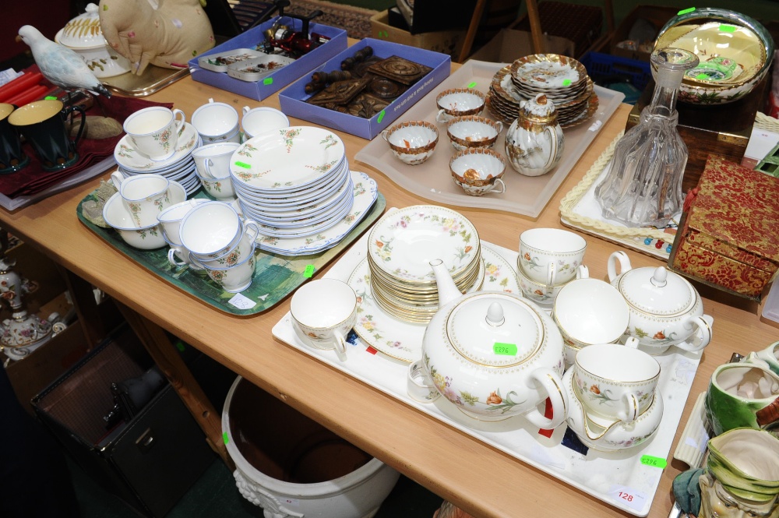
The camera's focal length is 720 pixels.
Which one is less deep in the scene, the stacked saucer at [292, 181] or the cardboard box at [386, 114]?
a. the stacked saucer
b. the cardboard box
a

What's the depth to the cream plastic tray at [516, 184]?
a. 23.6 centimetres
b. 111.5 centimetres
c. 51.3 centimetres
b

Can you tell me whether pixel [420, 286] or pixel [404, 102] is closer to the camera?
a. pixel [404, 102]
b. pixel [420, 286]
b

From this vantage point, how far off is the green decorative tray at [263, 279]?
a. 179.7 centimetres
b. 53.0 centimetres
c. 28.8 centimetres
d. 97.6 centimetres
d

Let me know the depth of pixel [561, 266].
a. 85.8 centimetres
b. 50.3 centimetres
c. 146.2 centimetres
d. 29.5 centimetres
a

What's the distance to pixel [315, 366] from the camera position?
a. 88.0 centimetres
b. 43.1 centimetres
a

